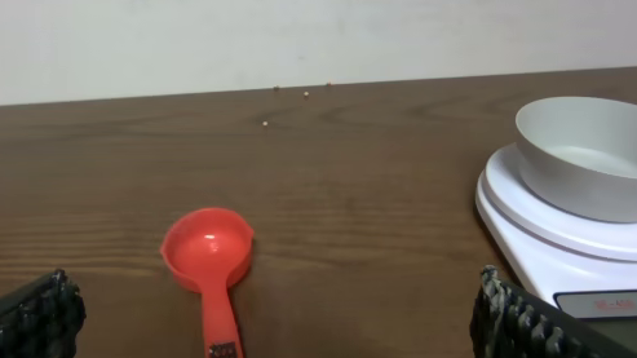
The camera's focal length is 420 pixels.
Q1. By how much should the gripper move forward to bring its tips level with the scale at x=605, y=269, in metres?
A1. about 0.136 m

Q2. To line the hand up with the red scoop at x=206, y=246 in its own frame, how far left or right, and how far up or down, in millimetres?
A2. 56 mm left / 133 mm down

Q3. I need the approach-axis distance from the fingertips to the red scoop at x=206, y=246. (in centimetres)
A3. about 18.8 cm

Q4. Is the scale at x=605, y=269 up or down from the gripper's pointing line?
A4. down

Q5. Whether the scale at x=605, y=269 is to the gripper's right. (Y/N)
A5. Y

